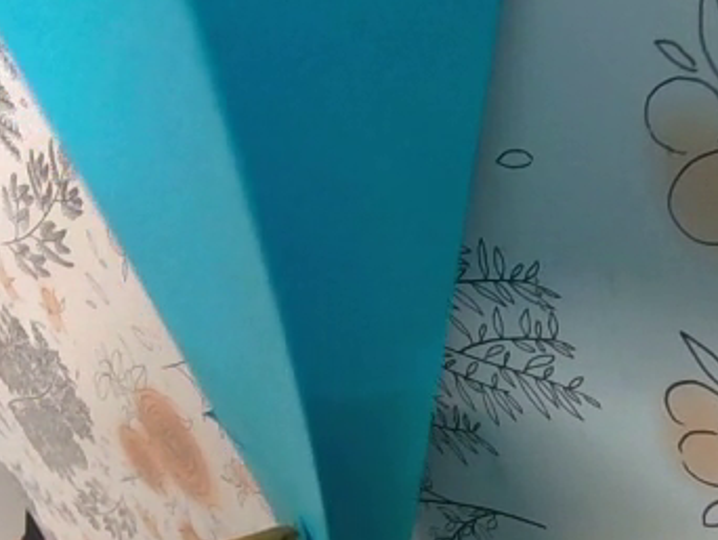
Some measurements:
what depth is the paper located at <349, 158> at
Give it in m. 0.102
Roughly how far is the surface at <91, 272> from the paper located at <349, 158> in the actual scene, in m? 0.177
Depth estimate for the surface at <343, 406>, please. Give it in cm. 10.9
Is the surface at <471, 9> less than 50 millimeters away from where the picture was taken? nope
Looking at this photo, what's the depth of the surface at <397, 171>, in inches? 4.1
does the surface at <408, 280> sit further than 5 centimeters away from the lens yep
